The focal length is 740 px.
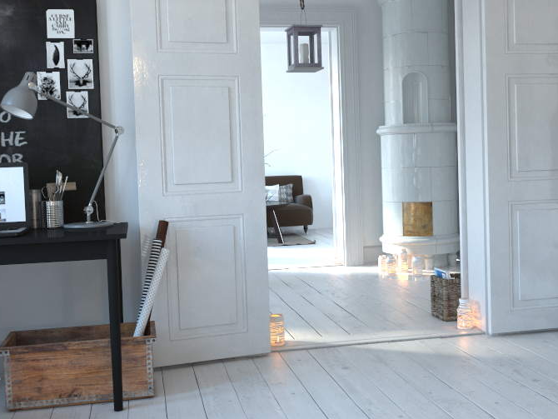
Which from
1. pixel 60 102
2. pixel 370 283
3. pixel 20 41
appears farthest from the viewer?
pixel 370 283

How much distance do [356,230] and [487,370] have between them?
3689 mm

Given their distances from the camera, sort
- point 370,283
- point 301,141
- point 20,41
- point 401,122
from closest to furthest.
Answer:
1. point 20,41
2. point 370,283
3. point 401,122
4. point 301,141

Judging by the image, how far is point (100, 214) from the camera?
12.4 feet

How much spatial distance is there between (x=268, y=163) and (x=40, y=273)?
7438 mm

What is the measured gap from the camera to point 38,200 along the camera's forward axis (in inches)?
140

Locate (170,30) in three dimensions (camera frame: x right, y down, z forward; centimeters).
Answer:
(-54, -90, 369)

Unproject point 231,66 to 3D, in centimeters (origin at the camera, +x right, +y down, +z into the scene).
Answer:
(-24, -74, 381)

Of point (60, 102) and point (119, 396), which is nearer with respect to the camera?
point (119, 396)

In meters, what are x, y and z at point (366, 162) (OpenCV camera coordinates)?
(0.86, -0.46, 7.23)

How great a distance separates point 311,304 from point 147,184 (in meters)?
2.07

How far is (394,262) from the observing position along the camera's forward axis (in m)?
6.51

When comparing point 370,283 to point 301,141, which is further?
point 301,141

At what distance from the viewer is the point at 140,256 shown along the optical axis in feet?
12.2

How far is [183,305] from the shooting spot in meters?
3.79

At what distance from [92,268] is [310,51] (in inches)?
95.4

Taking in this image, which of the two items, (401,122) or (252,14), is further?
(401,122)

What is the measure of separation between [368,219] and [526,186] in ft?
10.3

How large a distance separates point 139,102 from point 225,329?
1.25 metres

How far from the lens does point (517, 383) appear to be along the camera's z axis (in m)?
3.33

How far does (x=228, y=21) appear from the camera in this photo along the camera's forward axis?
3801 mm

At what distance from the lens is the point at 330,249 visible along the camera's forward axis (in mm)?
8639

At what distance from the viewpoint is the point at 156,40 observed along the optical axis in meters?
3.67
